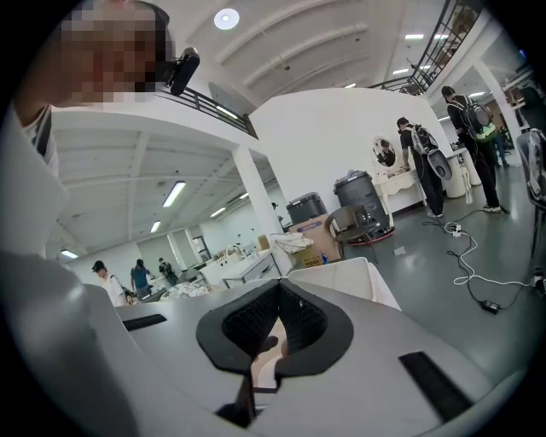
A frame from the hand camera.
<question>What's the range from the camera to the point at (212, 217)? Reply in plain English.</question>
<answer>It's about 5.71 meters away.</answer>
<question>What's the distance from my viewpoint to the point at (332, 202)? Reply in plain English.</question>
<answer>Its depth is about 2.33 meters.</answer>
<question>depth of the point at (236, 213)
Reply in plain English.</question>
<answer>About 5.85 meters from the camera.</answer>
<question>For this image, is the camera closer to the point at (258, 135) or not, when compared with the point at (365, 181)? Yes or no?</question>
<answer>no</answer>
<question>Tell me which of the point at (258, 133) and the point at (192, 273) sits nearer to the lens. Reply in plain English.</question>
<answer>The closer one is the point at (258, 133).</answer>
<question>distance the point at (192, 273) and the point at (365, 181)
Reply in plain English.</question>
<answer>Around 4.50 meters, point to point.</answer>
